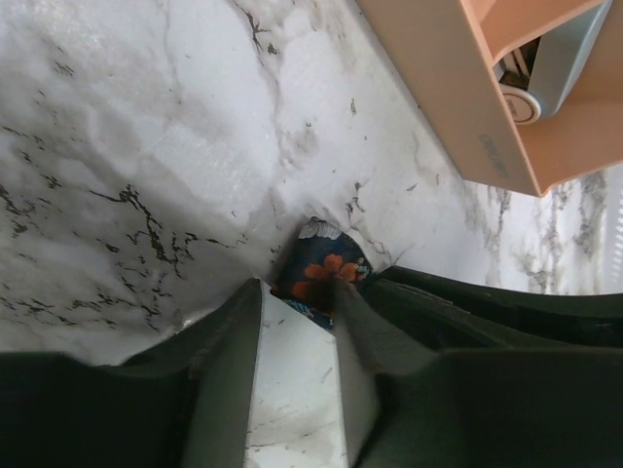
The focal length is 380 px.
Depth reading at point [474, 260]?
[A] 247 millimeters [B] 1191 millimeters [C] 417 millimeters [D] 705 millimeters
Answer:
[A] 247 millimeters
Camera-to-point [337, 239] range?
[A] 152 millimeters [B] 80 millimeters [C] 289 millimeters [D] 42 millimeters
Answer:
[A] 152 millimeters
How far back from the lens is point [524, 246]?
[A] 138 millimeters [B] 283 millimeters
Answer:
[B] 283 millimeters
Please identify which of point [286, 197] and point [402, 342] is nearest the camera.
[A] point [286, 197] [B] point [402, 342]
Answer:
[B] point [402, 342]
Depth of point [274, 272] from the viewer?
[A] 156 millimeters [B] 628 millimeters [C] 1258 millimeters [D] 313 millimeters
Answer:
[A] 156 millimeters
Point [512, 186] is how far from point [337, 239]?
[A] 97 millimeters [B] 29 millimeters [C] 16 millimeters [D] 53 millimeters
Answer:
[A] 97 millimeters
